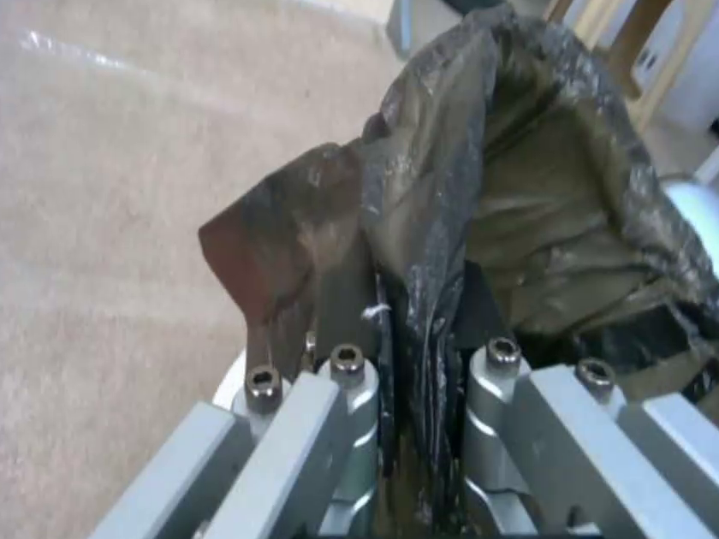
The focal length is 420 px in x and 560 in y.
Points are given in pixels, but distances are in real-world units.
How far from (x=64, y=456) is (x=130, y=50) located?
0.604 metres

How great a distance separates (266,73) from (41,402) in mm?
659

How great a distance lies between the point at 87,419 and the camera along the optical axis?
0.417m

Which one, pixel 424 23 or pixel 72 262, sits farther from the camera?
pixel 424 23

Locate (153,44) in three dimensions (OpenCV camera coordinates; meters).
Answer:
(-0.408, -0.336, 0.807)

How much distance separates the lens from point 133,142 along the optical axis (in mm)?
648

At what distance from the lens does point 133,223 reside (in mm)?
566

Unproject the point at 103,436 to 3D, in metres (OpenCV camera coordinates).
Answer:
(-0.259, 0.127, 0.415)

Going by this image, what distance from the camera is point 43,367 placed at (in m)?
0.428

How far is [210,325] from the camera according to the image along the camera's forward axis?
0.534 meters

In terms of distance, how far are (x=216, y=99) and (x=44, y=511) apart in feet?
1.930

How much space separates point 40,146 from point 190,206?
21.6 cm

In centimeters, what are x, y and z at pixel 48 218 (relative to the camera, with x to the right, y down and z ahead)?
(-40.1, -4.9, 52.1)

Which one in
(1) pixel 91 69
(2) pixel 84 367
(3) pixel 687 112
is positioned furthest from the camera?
(3) pixel 687 112

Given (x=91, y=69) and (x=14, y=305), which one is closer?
(x=14, y=305)

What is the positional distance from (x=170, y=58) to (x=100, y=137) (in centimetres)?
24.0

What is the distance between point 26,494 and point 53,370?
0.099 m

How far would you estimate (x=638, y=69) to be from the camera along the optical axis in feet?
4.372

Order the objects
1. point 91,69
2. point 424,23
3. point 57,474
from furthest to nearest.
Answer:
point 424,23
point 91,69
point 57,474

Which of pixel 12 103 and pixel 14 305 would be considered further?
pixel 12 103

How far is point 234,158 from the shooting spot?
2.355 ft

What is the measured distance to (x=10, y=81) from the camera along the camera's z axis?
24.36 inches

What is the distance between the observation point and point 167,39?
0.831 metres
